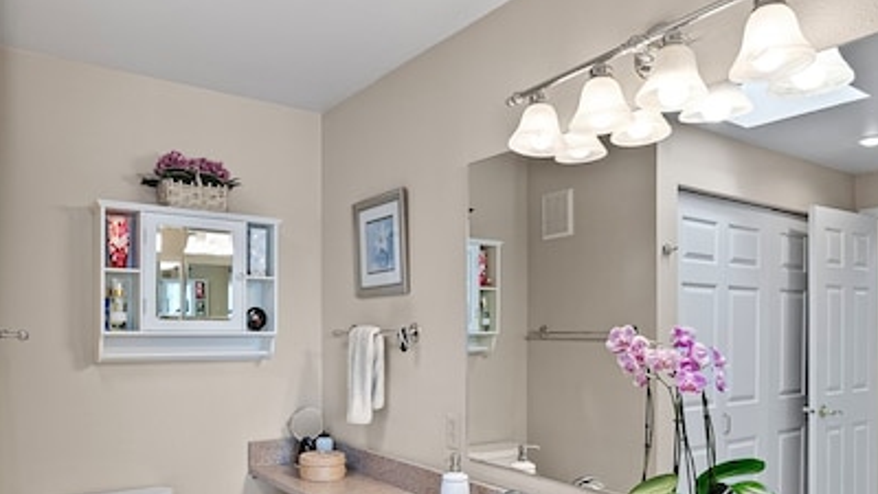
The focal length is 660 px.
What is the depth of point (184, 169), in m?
2.592
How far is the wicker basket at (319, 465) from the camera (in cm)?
258.2
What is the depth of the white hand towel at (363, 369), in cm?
255.7
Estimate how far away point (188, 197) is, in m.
2.582
